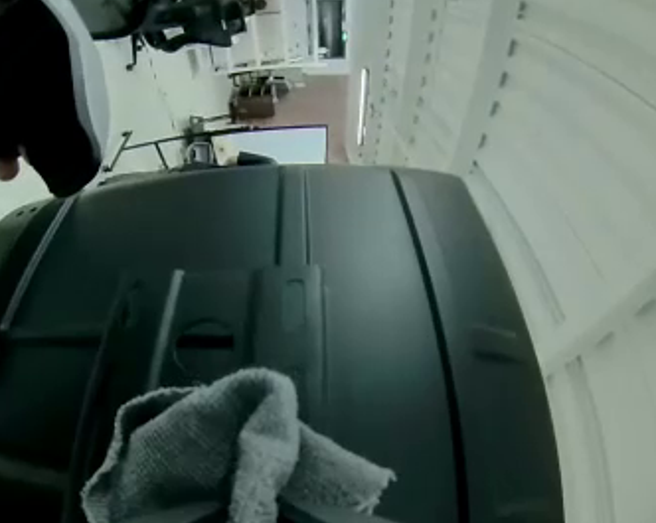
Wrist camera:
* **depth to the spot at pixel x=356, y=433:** 18.3 centimetres
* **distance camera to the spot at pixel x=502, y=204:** 220.1 centimetres
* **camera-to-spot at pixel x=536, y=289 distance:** 178.3 centimetres
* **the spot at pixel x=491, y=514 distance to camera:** 15.9 centimetres
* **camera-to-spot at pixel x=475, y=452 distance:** 18.7 centimetres
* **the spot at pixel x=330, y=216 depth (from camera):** 33.5 centimetres
